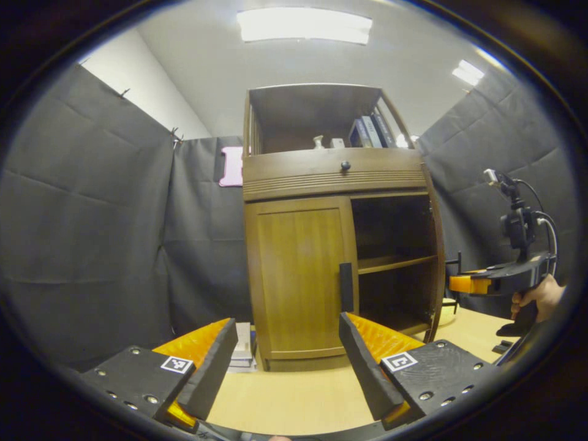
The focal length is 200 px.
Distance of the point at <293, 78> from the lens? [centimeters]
167.0 centimeters.
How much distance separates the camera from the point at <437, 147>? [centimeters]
110.2 centimeters.
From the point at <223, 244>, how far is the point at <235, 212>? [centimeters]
24.6 centimeters.
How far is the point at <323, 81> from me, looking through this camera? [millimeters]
1693 millimeters.
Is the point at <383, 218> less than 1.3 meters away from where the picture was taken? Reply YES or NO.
YES.
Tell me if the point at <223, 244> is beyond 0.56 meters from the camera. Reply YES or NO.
YES.
